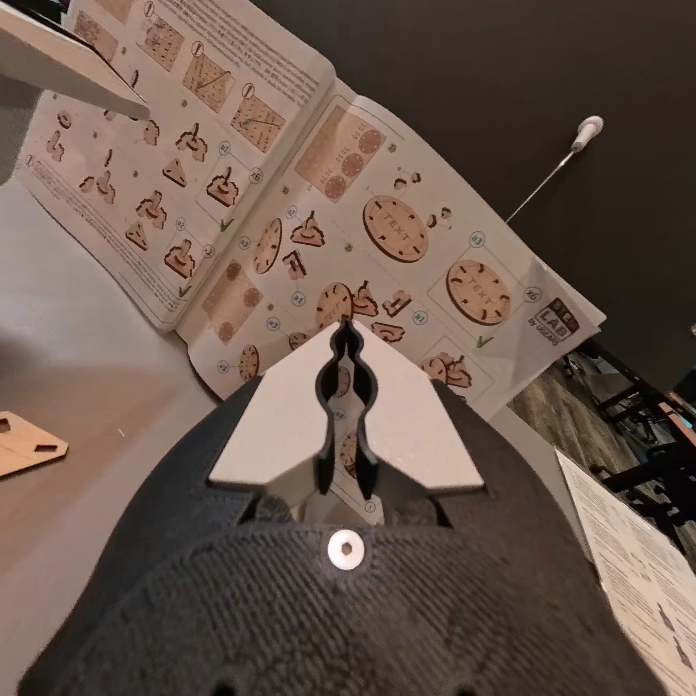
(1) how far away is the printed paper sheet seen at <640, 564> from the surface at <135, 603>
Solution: Approximately 478 mm.
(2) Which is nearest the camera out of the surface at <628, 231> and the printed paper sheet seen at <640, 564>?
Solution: Closer: the surface at <628, 231>
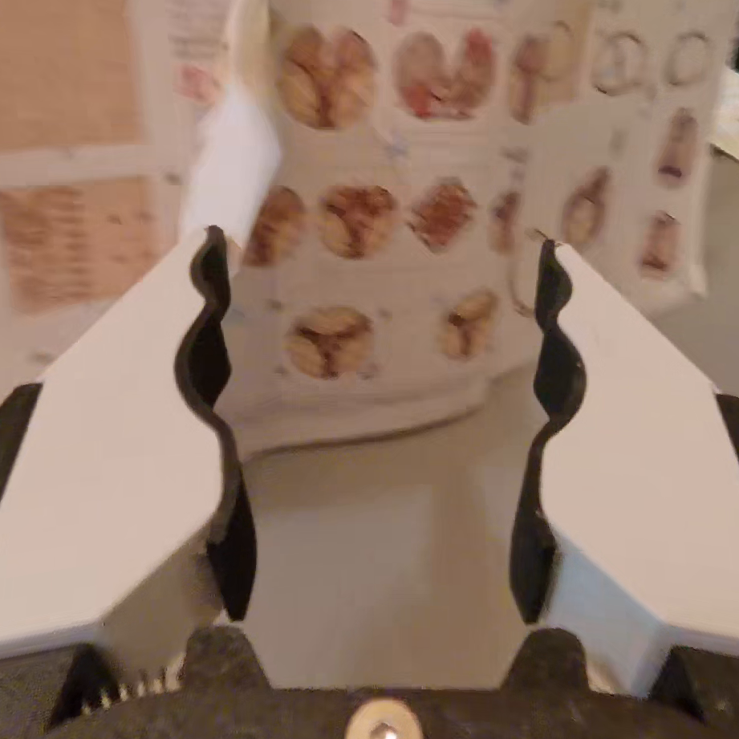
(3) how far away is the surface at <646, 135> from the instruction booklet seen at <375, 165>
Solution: Approximately 168 mm.
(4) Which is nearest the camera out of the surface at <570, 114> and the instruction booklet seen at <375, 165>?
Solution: Closer: the instruction booklet seen at <375, 165>
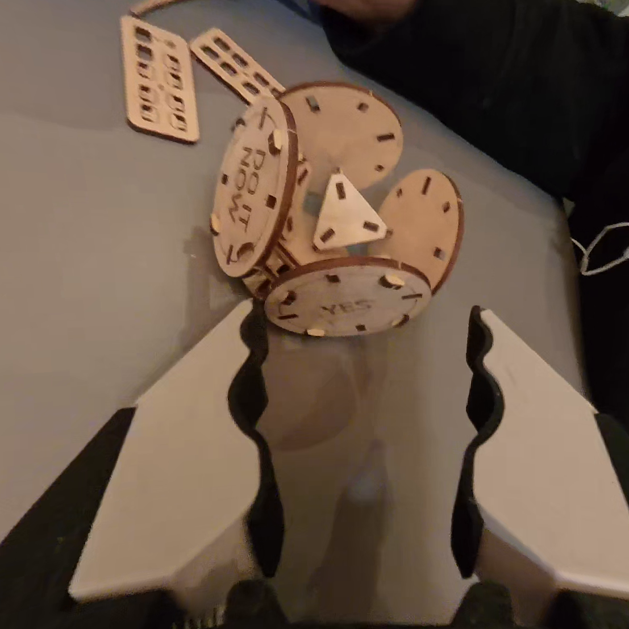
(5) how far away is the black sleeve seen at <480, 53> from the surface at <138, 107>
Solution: Approximately 186 mm.
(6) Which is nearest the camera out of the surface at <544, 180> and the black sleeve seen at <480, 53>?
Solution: Closer: the black sleeve seen at <480, 53>
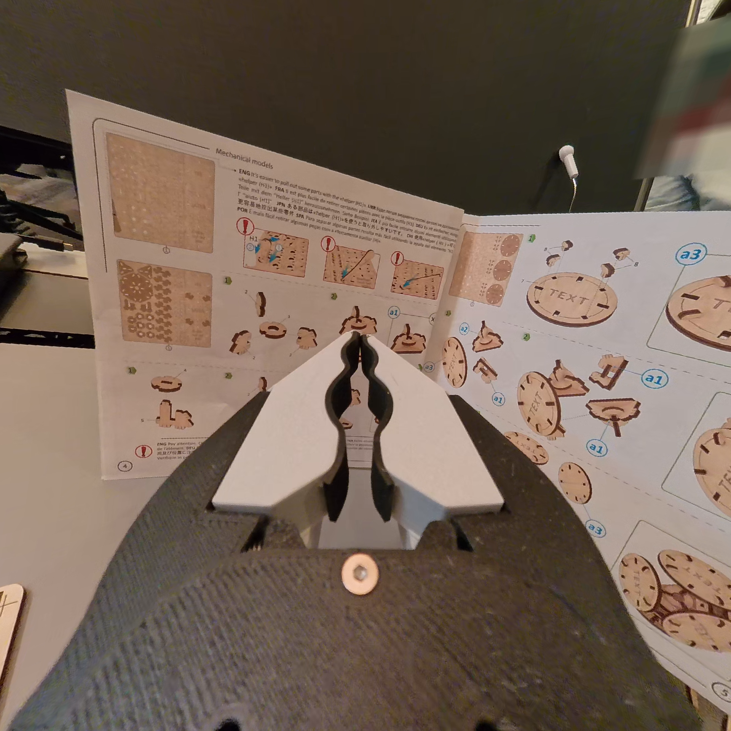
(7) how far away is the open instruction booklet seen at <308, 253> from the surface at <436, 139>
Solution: Approximately 115 mm.
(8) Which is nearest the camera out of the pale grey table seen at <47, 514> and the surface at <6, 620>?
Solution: Closer: the surface at <6, 620>
